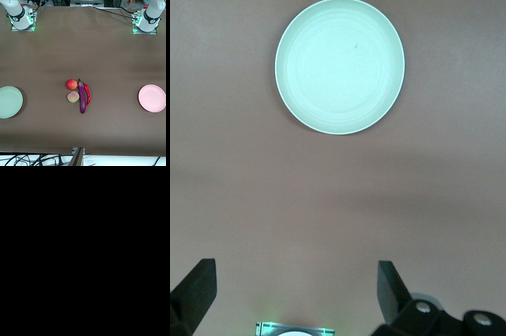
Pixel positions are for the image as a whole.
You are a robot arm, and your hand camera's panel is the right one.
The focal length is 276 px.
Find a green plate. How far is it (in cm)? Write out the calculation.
Pixel: (339, 65)
Edge pixels: (274, 66), (404, 66)
Span in the image = 404 - 274 = 130 px
Real span ≈ 22.9 cm
Distance = focal length · real span / span in the image = 276 · 22.9 / 130 = 48.6 cm
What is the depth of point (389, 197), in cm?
57.3
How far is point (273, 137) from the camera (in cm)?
53.5
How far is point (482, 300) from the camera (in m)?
0.65
